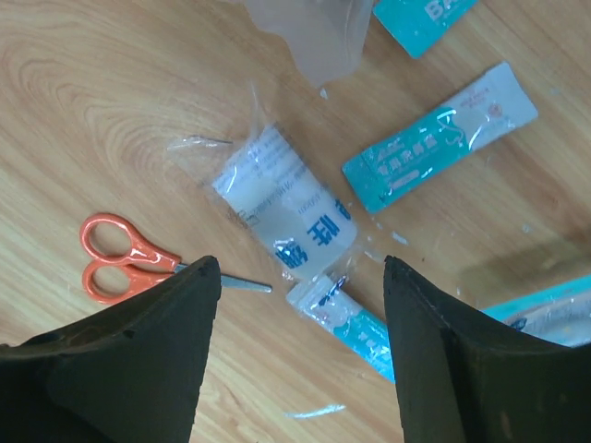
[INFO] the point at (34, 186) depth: 18.5 cm.
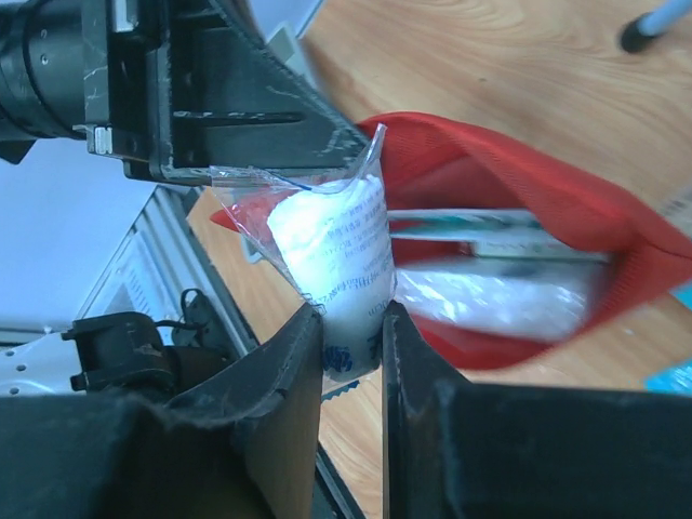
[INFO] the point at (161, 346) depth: 41.1 cm.
